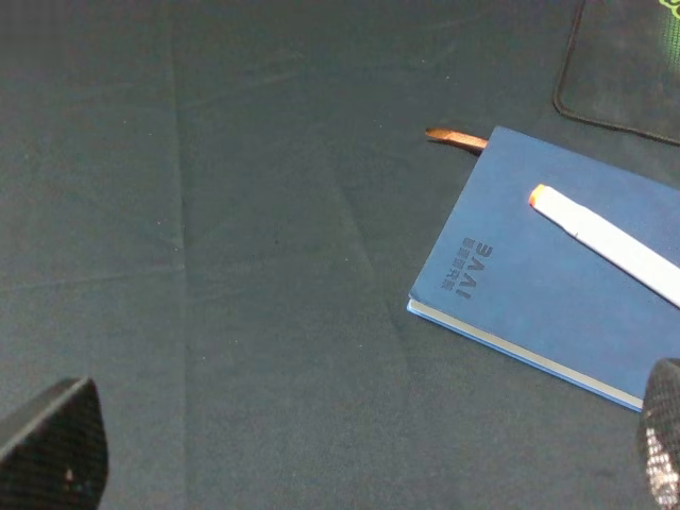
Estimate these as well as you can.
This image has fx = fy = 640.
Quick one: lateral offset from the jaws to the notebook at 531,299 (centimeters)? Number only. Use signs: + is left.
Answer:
-11
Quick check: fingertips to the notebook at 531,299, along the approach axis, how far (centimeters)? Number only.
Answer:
23
